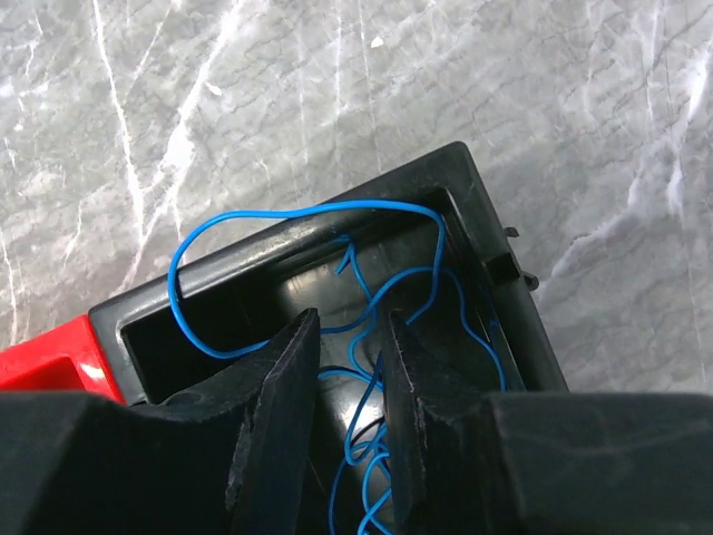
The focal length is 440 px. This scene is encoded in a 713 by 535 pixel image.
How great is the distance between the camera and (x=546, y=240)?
0.607ft

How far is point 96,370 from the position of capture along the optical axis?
0.430 ft

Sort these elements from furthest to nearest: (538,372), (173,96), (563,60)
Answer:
(173,96)
(563,60)
(538,372)

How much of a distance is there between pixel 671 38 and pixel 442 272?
13.0 centimetres

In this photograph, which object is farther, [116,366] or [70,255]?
[70,255]

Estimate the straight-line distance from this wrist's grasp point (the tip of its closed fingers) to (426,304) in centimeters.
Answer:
4.9

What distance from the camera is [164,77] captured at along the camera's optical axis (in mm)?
204

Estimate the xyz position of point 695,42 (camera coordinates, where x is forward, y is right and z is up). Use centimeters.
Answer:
(17.2, 13.1, 8.8)

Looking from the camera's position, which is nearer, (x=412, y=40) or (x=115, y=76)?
(x=412, y=40)

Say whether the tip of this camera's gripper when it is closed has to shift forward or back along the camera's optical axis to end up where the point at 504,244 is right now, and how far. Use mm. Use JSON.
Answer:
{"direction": "back", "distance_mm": 32}

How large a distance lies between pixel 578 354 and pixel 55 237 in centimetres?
25.5

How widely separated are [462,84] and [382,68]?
0.035m

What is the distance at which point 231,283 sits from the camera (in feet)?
0.432

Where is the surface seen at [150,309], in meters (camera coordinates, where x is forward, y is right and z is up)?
(0.129, -0.063, -0.013)

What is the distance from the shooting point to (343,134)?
0.194 m

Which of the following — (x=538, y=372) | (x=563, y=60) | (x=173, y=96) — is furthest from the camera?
(x=173, y=96)

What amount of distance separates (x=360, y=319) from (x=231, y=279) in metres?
0.076

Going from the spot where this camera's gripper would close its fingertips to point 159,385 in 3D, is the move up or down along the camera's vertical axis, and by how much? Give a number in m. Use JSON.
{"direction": "down", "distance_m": 0.019}

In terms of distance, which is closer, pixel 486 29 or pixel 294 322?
pixel 294 322

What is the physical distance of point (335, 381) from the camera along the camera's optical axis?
0.645 ft

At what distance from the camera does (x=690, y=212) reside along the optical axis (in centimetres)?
17.7

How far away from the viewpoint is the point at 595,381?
18.6cm

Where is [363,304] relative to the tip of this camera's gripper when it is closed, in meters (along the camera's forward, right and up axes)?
(0.043, 0.005, 0.001)

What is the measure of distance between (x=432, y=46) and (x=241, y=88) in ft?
0.287

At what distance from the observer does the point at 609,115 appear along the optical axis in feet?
0.585

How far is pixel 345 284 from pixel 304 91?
8.8 centimetres

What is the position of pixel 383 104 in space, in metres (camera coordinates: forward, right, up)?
(0.191, 0.008, 0.070)
